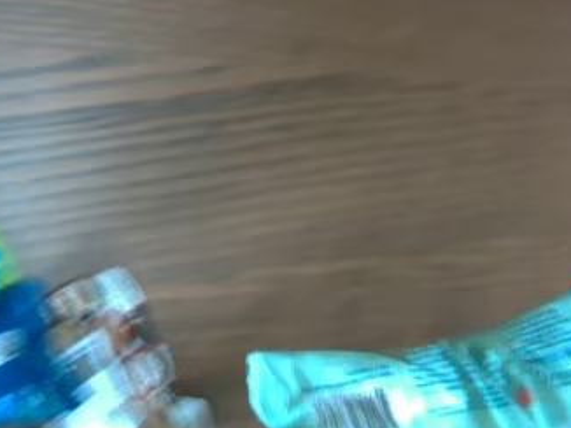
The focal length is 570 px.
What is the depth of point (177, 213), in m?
0.310
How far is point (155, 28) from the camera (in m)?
0.302
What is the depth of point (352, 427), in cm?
16.8
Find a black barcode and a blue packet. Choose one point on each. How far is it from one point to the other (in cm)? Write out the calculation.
Black barcode: pixel (352, 413), depth ≈ 16.9 cm
Blue packet: pixel (11, 393), depth ≈ 22.7 cm
Offset across the image ≈ 12.2 cm
Depth offset = 22.7 - 16.9 = 5.8 cm
Total distance = √(offset across the image² + depth offset²) = √(12.2² + 5.8²) = 13.5 cm
